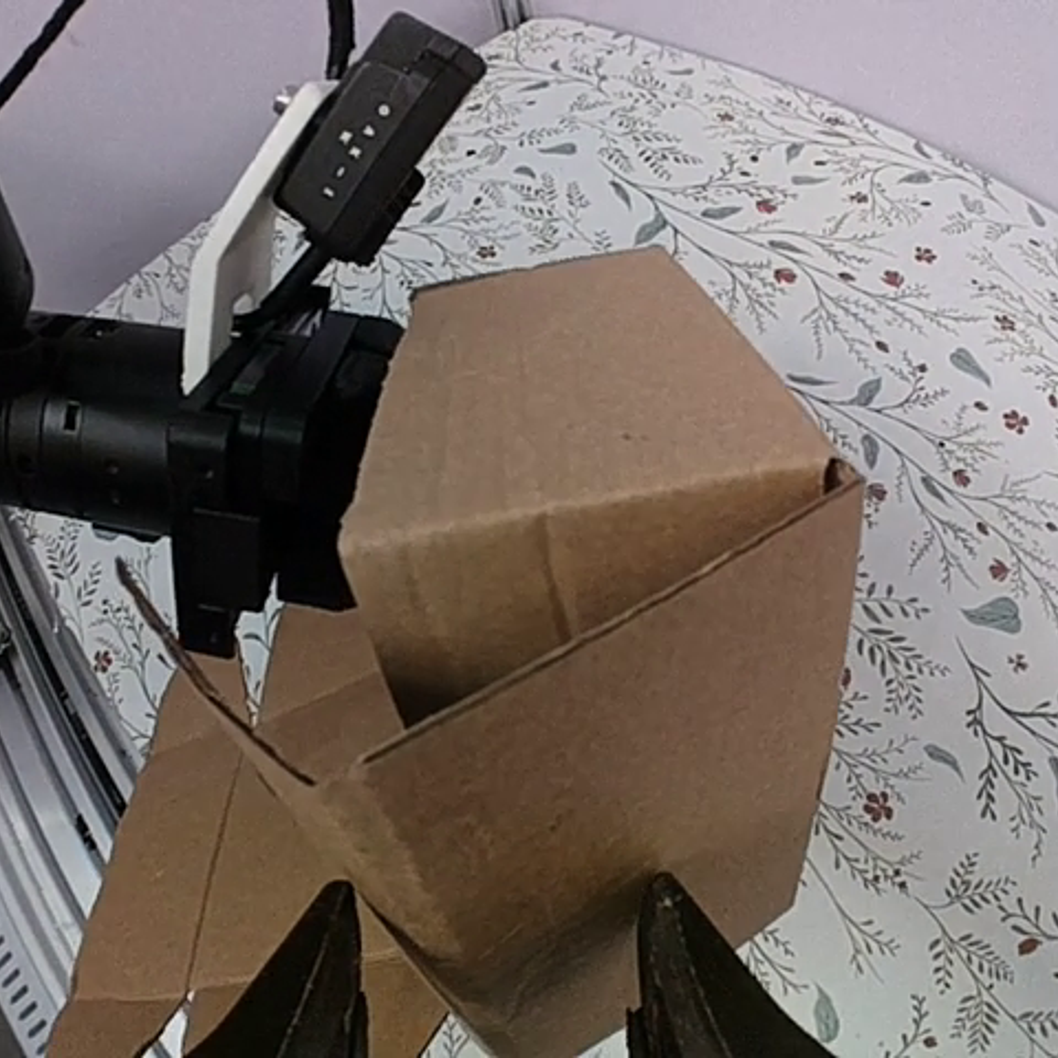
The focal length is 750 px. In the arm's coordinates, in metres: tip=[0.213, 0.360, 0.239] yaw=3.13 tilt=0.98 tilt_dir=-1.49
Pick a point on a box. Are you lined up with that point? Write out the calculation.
Box: pixel (569, 699)
Going straight down, the gripper lands at: (496, 911)
Error right in the image ≈ 0.013 m
Error up in the image ≈ 0.020 m
Image right, in the arm's axes = (cos(yaw), sin(yaw)) = (cos(3.13), sin(3.13)) = (-1.000, 0.012)
Image up, in the arm's axes = (-sin(yaw), cos(yaw)) = (-0.012, -1.000)
Move = error right × image right + error up × image up = 0.013 × (-1.000, 0.012) + 0.020 × (-0.012, -1.000) = (-0.013, -0.020) m
Target = tip + move = (0.213, 0.360) + (-0.013, -0.020) = (0.200, 0.340) m
Length of the move = √((-0.013)² + (-0.020)²) = 0.024 m
Lined up (within 0.02 m)? 0.024 ≥ 0.02, so no
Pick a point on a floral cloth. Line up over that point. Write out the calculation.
Floral cloth: pixel (986, 358)
Going straight down, the gripper lands at: (496, 911)
Error right in the image ≈ 0.278 m
Error up in the image ≈ 0.275 m
Image right, in the arm's axes = (cos(yaw), sin(yaw)) = (cos(3.13), sin(3.13)) = (-1.000, 0.012)
Image up, in the arm's axes = (-sin(yaw), cos(yaw)) = (-0.012, -1.000)
Move = error right × image right + error up × image up = 0.278 × (-1.000, 0.012) + 0.275 × (-0.012, -1.000) = (-0.281, -0.272) m
Target = tip + move = (0.213, 0.360) + (-0.281, -0.272) = (-0.068, 0.088) m
Length of the move = √((-0.281)² + (-0.272)²) = 0.391 m
Lined up before the move (within 0.02 m)? 0.391 ≥ 0.02, so no
